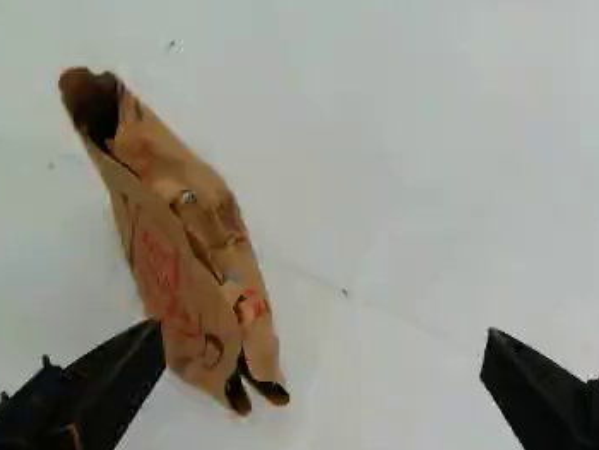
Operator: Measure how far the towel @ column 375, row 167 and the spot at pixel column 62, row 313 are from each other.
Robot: Can't see any towel.
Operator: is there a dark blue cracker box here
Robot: No.
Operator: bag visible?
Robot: Yes.
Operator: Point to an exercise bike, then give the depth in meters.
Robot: No exercise bike in this image.
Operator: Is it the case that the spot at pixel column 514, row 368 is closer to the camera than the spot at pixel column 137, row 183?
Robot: Yes.
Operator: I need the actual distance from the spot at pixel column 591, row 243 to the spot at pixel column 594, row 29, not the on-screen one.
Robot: 0.499 m.
